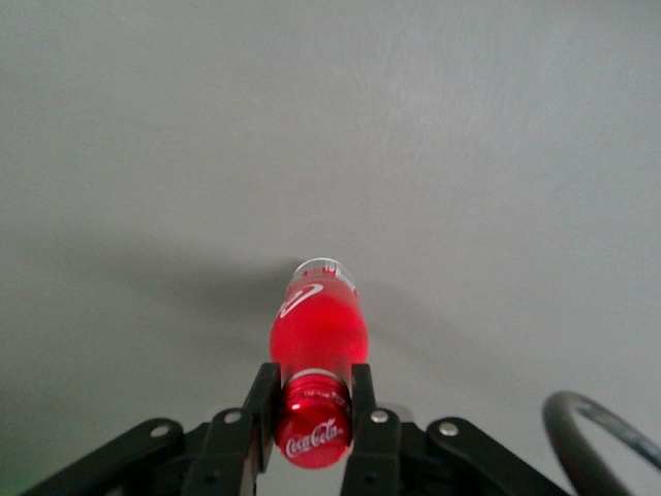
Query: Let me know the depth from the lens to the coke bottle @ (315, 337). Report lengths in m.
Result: About 0.170 m from the camera.
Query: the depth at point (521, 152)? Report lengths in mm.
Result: The depth is 344 mm.
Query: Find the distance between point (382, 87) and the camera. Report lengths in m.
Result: Roughly 0.326 m from the viewpoint.
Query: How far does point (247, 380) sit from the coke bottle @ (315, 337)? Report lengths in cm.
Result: approx 24.8 cm
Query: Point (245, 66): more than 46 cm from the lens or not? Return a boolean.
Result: False
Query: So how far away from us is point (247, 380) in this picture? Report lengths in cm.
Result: I'd say 38.7 cm.
